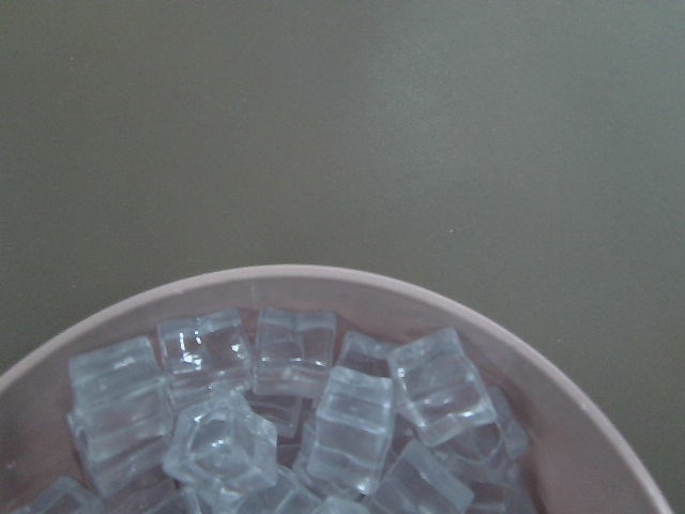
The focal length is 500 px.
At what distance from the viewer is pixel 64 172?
250 millimetres

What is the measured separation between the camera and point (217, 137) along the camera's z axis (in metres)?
0.260

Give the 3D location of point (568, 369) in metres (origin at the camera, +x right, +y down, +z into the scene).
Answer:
(0.102, 0.050, 0.225)

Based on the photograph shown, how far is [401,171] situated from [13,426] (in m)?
0.194

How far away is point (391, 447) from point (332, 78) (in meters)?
0.202

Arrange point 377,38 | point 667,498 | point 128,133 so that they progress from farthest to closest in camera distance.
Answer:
1. point 377,38
2. point 128,133
3. point 667,498

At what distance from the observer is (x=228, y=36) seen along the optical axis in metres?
0.283

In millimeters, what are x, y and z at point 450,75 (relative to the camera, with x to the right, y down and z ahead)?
(60, -103, 279)

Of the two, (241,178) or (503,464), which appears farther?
(241,178)

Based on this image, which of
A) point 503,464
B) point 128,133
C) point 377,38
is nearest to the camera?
point 503,464

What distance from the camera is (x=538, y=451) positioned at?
17.2 centimetres

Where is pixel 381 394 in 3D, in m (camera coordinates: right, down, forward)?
(0.012, 0.042, 0.154)

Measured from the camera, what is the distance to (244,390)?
0.496 feet

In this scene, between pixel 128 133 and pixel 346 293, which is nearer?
pixel 346 293

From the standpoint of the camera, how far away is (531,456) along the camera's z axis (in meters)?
0.173

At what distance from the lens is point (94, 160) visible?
253 millimetres

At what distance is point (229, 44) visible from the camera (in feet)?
0.922

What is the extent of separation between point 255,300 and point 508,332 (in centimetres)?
12.4

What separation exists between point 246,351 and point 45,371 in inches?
2.16

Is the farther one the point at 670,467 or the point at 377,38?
the point at 377,38

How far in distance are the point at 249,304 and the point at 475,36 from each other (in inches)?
8.76

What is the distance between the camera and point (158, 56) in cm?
27.7

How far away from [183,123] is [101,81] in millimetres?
54
